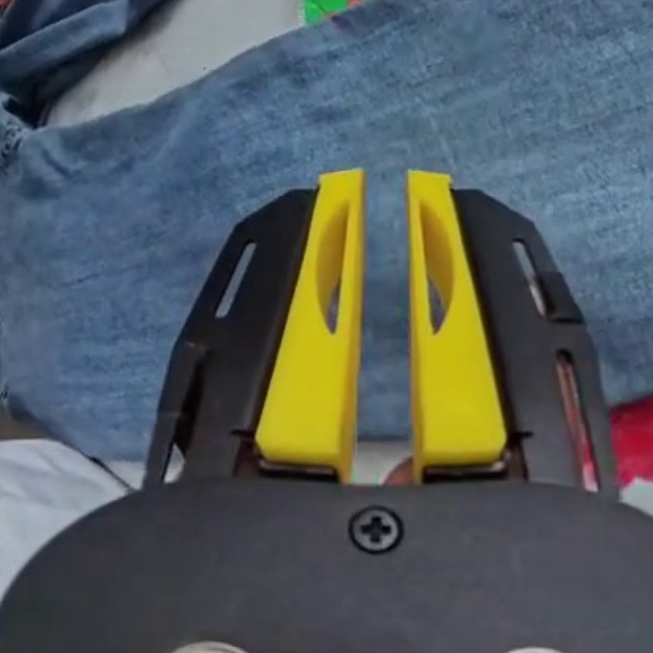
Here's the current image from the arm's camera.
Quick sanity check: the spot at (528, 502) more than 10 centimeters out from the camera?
nope
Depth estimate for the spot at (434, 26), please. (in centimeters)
Approximately 20.2 centimeters.
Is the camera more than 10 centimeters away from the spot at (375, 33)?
yep
